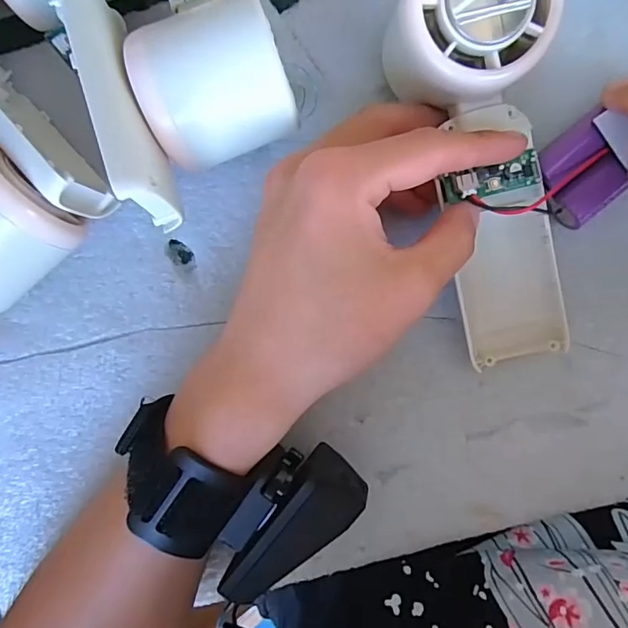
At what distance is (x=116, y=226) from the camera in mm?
228

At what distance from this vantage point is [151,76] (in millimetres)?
168

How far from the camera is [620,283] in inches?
8.41

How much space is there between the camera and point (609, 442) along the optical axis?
216mm

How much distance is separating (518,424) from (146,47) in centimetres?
21.8

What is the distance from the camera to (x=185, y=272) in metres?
0.231

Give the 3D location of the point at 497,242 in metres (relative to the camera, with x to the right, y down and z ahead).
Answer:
(0.080, -0.031, 0.207)

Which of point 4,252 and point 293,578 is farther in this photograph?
point 293,578

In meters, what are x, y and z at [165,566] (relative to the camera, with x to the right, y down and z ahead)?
(-0.056, 0.095, 0.182)

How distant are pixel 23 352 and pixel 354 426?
162mm

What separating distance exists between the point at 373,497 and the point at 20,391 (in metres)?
0.176

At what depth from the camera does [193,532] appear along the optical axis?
0.169 metres

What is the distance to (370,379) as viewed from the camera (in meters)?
0.223

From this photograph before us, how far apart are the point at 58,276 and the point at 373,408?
0.537ft

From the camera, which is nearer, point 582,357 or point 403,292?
point 403,292

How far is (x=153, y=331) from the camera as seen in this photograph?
0.744 feet

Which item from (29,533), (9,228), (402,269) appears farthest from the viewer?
(29,533)

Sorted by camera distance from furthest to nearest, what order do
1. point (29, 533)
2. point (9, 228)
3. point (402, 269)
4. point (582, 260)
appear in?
point (29, 533) > point (582, 260) > point (9, 228) > point (402, 269)

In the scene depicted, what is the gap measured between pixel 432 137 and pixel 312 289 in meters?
0.069

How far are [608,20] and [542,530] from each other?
0.268 meters

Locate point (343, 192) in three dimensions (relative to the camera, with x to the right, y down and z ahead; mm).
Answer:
(9, -39, 152)

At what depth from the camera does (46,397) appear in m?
0.229

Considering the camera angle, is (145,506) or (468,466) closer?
(145,506)
